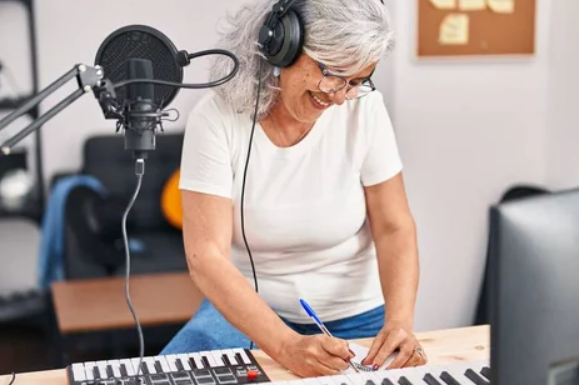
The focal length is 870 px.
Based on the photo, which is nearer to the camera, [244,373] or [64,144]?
[244,373]

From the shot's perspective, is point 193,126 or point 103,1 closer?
point 193,126

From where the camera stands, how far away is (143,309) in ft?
10.3

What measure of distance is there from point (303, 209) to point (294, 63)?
1.03ft

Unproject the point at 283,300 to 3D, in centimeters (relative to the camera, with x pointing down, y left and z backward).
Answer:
(23, 1, -186)

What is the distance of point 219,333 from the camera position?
1765mm

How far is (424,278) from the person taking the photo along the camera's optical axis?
3131mm

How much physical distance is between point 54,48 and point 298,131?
2.68 meters

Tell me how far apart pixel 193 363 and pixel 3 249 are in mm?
3081

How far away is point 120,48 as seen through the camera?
1298mm

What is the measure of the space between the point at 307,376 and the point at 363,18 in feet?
2.19

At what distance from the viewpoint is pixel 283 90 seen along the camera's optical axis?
5.77 feet

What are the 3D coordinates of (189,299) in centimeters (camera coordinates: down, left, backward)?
(40, 37, -325)

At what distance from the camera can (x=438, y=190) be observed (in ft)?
10.1

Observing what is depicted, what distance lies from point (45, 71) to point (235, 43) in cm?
266

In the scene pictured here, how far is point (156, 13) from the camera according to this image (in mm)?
4308

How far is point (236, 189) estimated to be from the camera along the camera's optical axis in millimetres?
1795

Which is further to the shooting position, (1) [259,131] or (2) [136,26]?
(1) [259,131]

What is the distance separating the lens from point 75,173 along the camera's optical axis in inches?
166

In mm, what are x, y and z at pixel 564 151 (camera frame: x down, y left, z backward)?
(-141, -957, -3044)

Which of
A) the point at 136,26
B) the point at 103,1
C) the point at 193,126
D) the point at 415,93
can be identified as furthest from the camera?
the point at 103,1

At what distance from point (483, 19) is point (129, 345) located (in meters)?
1.71

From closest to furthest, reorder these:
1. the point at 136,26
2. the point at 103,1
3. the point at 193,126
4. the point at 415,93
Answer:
the point at 136,26 < the point at 193,126 < the point at 415,93 < the point at 103,1
